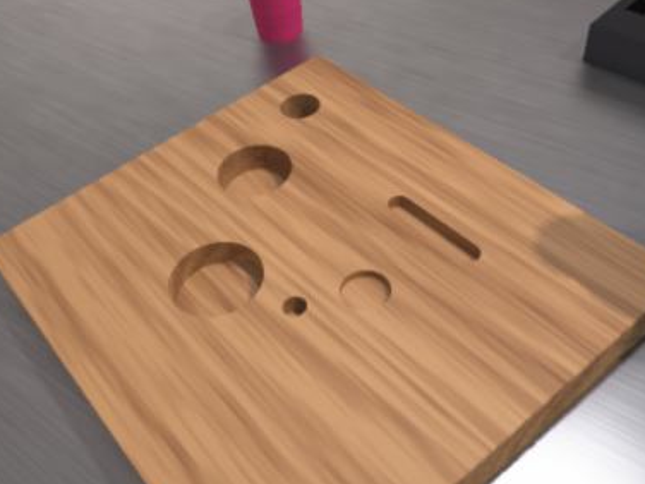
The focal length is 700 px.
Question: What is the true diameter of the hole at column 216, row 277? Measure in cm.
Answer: 3.9

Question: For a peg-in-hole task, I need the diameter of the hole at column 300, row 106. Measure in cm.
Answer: 2.0

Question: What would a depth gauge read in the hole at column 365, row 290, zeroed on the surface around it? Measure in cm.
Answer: 0.4

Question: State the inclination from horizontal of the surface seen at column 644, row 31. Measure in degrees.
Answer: 2

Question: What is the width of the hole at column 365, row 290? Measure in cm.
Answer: 2.0

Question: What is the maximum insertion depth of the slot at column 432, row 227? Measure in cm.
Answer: 0.6

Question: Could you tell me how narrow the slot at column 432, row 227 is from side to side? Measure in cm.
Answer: 1.0

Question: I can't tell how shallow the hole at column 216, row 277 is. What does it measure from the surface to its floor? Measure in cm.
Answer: 1.2

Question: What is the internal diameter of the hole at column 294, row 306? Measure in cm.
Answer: 1.0

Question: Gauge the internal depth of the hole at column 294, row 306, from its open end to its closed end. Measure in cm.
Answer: 0.8

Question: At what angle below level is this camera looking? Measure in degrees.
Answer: 47

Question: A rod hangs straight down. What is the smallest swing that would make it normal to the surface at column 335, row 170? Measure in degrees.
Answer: 0

